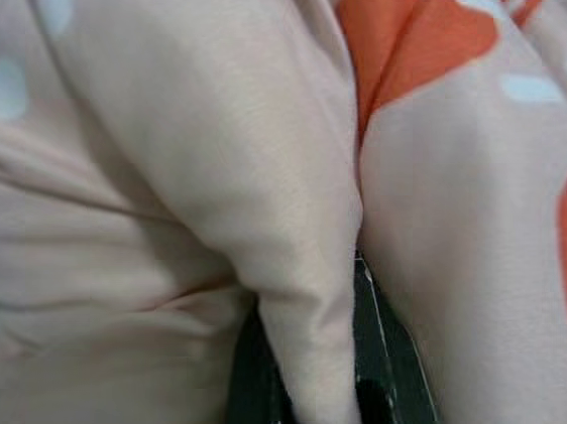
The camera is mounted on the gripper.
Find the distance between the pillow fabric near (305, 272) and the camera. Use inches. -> 2.5 in
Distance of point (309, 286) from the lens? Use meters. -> 0.063 m
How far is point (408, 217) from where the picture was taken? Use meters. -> 0.074 m
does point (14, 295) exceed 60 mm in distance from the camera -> Yes
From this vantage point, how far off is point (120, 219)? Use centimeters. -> 9.0 cm
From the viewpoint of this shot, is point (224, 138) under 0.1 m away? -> Yes
